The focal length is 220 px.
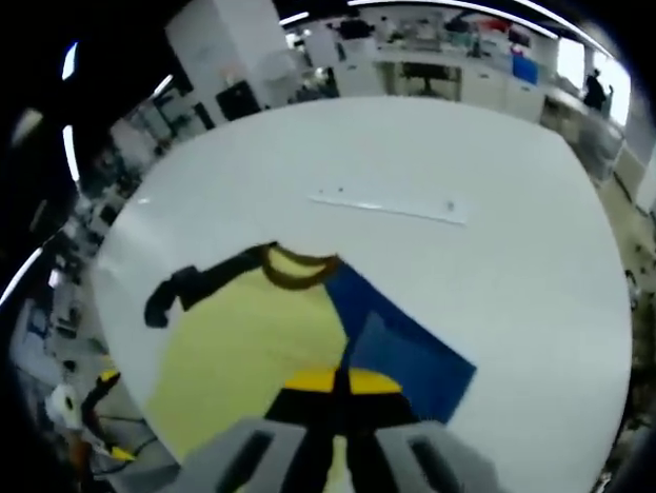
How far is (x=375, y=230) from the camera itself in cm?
34.1

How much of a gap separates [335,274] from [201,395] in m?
0.29

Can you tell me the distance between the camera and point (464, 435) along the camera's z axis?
0.469 feet

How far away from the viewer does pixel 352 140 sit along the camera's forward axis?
523 millimetres

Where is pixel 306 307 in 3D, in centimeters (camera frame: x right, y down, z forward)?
(-2.9, 8.2, 29.2)

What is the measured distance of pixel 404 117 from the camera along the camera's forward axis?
0.55m

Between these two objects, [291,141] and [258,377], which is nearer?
[258,377]

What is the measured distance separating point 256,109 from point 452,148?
2466 millimetres

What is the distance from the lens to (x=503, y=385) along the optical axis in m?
0.16

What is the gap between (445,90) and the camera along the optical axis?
217.7cm

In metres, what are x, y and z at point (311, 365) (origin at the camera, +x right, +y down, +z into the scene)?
(-0.022, 0.145, 0.243)

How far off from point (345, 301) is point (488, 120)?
2.306 feet

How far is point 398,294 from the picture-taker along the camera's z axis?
0.27 m

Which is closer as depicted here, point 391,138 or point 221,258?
point 221,258

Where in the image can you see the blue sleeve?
(401,350)

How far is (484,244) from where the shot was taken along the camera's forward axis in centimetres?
27.3

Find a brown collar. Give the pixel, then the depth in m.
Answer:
(295, 268), 0.329 m

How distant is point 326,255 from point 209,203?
413 mm
